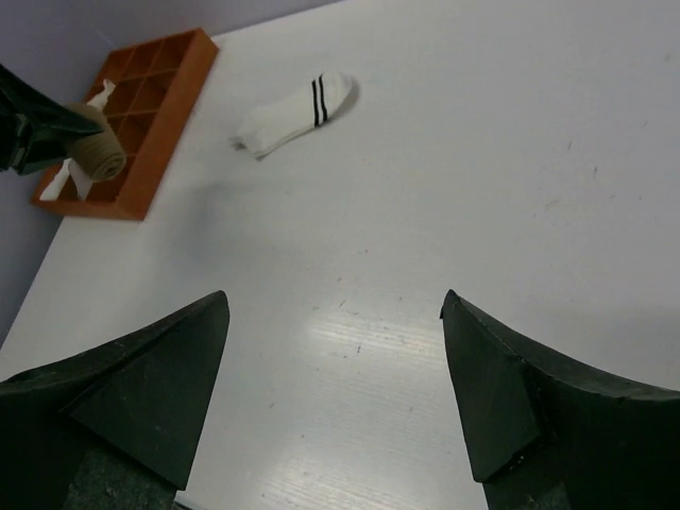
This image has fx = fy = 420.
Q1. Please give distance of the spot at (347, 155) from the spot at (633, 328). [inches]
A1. Estimated: 13.2 inches.

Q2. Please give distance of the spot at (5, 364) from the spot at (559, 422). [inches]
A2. Estimated: 32.7 inches.

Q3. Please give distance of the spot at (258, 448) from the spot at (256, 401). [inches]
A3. Estimated: 1.8 inches.

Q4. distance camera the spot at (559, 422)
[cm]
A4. About 6.7 centimetres from the camera.

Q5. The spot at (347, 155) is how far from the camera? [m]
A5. Depth: 0.501 metres.

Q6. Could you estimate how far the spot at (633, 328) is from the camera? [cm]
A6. Roughly 31.1 centimetres.

